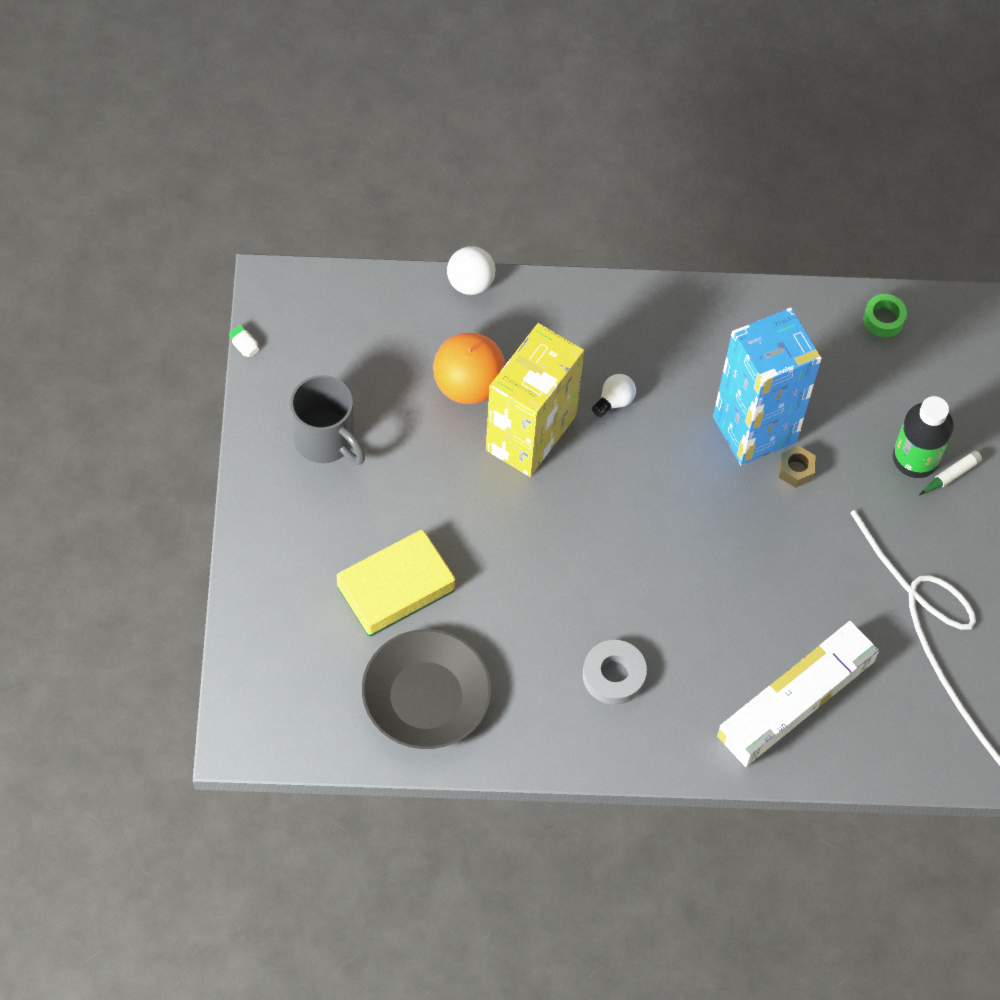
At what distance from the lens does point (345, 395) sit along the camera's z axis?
287.4 centimetres

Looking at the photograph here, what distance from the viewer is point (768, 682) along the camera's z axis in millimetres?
2806

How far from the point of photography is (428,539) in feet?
9.291

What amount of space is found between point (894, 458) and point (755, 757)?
16.10 inches

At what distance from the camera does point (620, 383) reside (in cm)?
292.3

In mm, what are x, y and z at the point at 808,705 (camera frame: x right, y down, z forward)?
(334, 223, 2757)

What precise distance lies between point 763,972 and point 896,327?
108.9 centimetres

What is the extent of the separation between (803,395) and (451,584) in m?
0.444

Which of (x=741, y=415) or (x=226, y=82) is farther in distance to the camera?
(x=226, y=82)

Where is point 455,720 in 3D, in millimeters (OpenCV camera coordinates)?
(-48, 240, 2767)

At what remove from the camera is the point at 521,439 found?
284.4 centimetres

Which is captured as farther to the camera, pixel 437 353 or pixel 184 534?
pixel 184 534

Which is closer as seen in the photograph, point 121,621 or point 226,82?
point 121,621

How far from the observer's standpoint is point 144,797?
371.7 centimetres

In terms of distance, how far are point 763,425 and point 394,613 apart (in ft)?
1.523

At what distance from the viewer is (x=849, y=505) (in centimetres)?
290.6

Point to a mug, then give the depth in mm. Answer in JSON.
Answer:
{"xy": [324, 421], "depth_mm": 2928}

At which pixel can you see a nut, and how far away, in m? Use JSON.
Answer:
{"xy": [797, 457], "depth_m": 2.920}

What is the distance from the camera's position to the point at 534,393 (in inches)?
109.50
